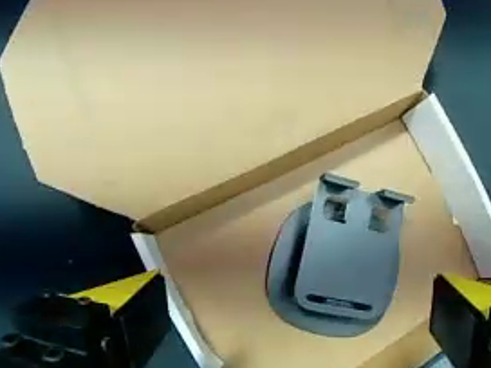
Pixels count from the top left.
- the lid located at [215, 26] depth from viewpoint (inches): 7.2
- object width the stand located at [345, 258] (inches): 3.0
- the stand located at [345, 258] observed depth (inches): 8.3
